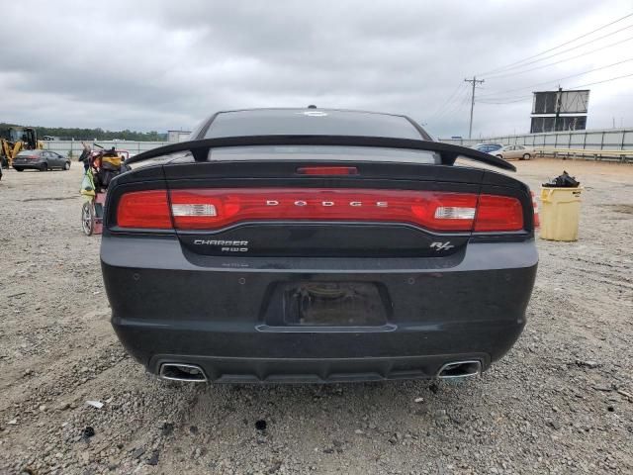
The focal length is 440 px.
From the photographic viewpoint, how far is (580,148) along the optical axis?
39844 mm

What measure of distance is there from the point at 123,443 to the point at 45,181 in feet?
67.3

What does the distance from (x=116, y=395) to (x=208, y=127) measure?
168 cm

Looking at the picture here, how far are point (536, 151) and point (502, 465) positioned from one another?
46.8 m

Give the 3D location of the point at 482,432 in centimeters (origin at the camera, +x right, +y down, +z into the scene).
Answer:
(81, 95, 213)

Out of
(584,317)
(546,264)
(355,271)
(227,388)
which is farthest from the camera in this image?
(546,264)

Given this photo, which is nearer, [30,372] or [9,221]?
[30,372]

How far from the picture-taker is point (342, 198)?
1.72 metres

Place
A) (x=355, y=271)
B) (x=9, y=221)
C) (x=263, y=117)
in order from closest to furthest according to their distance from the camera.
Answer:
(x=355, y=271) → (x=263, y=117) → (x=9, y=221)

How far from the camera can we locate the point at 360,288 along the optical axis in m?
1.74

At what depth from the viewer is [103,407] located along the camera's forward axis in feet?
7.49

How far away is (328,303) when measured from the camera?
69.2 inches

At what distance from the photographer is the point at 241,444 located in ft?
6.63

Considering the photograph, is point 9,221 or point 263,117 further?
point 9,221

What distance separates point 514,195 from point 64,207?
11.4 m

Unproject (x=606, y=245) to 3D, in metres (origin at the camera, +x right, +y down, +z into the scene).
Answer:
(4.38, 0.13, 6.59)

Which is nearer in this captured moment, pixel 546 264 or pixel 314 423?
pixel 314 423

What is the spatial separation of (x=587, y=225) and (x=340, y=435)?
27.9ft

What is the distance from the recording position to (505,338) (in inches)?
73.7

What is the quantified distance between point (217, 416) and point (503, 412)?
1497 mm

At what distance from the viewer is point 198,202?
5.67 feet

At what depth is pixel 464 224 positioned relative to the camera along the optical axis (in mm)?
1800

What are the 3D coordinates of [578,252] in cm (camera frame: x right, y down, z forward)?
(367, 22, 613)
